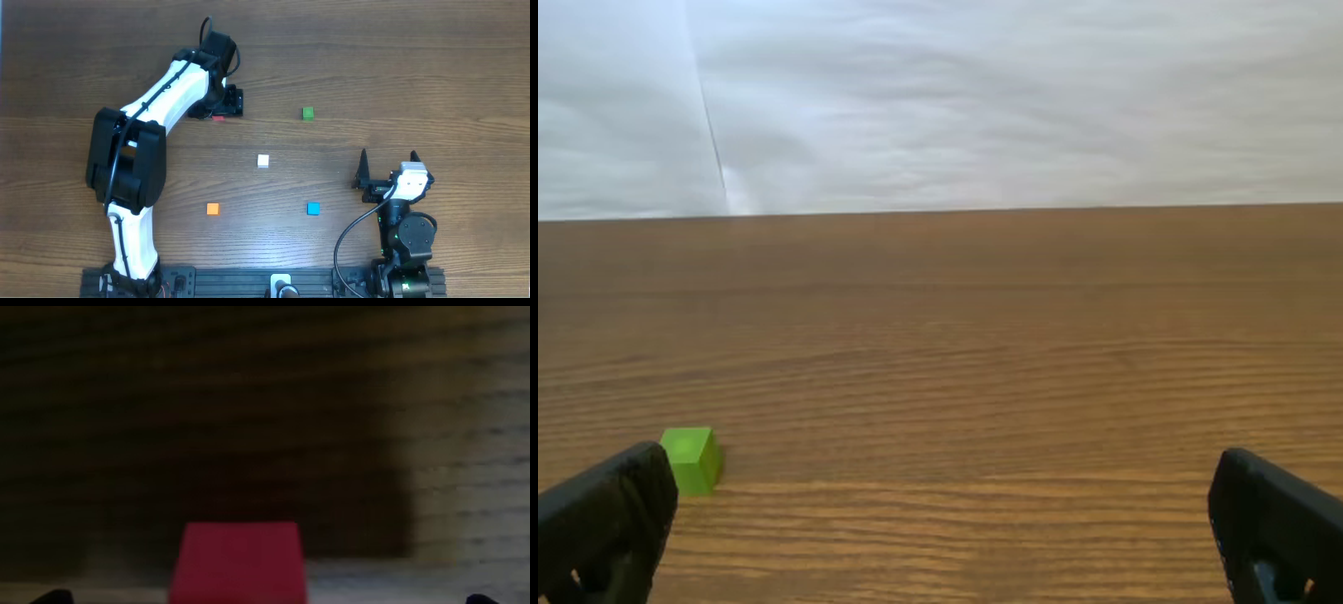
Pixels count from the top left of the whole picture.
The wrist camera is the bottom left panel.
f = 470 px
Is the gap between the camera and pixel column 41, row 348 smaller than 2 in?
No.
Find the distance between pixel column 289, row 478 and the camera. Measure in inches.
4.2 in.
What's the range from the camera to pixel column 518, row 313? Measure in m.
0.097 m.
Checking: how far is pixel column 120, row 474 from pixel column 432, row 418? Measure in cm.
7.1 cm.
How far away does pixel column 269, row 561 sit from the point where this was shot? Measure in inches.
3.4 in.
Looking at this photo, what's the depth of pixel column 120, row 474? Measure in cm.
10.5 cm.
